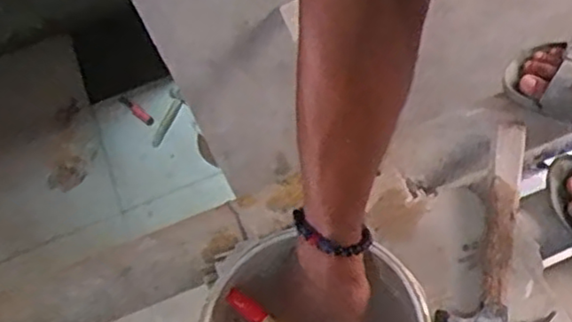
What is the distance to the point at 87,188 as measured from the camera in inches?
108.60

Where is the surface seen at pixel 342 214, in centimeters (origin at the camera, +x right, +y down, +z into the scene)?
(4.0, 3.7, 45.3)

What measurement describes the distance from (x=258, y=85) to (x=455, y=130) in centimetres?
58.4

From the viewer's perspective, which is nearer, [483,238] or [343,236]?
[343,236]

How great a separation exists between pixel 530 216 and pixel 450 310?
145 mm

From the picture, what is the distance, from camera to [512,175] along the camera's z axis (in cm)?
70.7

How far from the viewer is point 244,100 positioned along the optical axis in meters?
1.297

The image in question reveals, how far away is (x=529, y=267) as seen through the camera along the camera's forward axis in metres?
0.696

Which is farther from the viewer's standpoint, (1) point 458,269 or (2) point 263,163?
(2) point 263,163

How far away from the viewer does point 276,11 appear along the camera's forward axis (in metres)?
1.071

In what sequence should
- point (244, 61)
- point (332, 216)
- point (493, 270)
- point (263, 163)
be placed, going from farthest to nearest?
point (263, 163), point (244, 61), point (493, 270), point (332, 216)

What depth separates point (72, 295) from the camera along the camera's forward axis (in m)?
0.773

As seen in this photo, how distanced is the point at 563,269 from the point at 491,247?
92 mm

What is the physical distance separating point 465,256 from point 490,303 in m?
0.063

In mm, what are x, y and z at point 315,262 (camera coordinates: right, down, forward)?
(23, 76, 501)

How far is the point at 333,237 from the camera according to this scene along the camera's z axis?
0.469 meters

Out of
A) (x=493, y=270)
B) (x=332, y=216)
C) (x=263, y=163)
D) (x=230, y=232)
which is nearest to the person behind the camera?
(x=332, y=216)

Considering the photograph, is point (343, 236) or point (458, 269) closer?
point (343, 236)

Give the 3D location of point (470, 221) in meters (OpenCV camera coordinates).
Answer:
(0.207, 0.068, 0.721)

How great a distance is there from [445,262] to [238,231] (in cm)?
23.3

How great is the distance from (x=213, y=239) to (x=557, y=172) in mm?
400

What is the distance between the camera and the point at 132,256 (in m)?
0.774

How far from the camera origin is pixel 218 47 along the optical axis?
108.6cm
